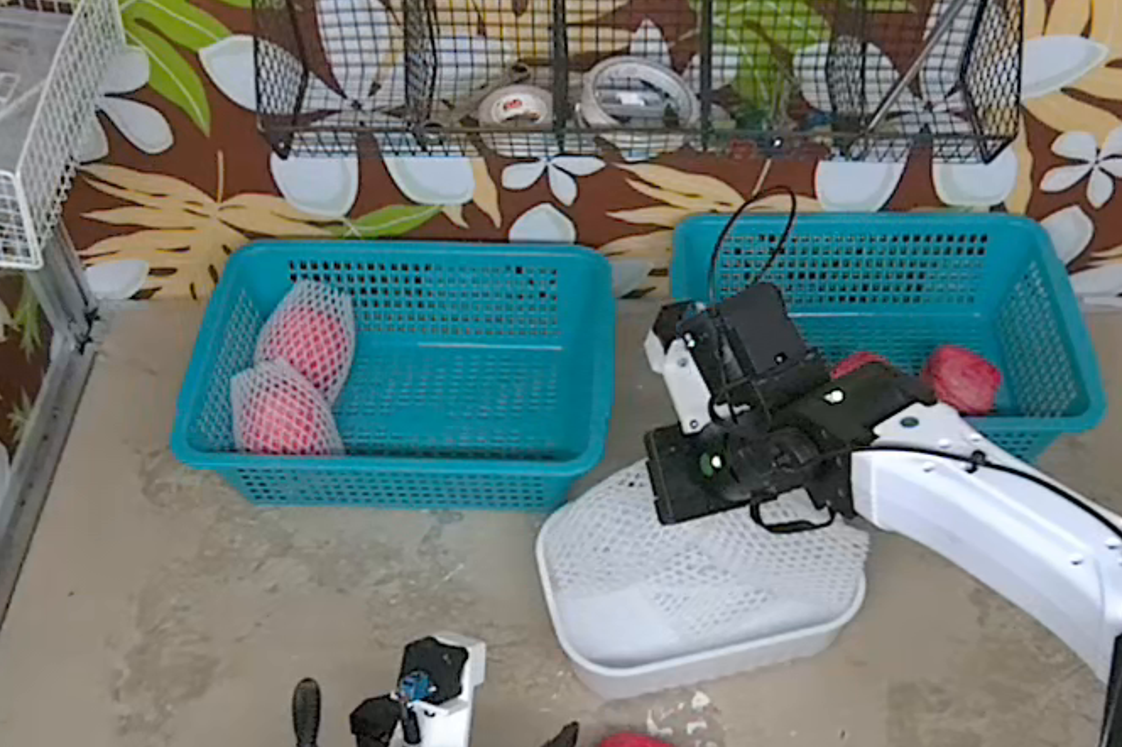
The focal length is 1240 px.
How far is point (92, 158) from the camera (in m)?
1.143
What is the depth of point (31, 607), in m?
1.027
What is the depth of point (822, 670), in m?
0.978
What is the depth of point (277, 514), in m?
1.074
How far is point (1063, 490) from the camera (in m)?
0.601
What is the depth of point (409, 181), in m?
1.155
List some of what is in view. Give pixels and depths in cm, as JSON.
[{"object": "tape roll in wire basket", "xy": [506, 107], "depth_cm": 98.0}, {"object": "silver object in wire basket", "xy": [639, 95], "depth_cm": 98.7}]
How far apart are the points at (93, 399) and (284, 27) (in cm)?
41.6
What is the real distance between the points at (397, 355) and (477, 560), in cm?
24.4
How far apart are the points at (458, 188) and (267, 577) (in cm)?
39.8
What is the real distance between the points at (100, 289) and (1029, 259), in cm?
91.6
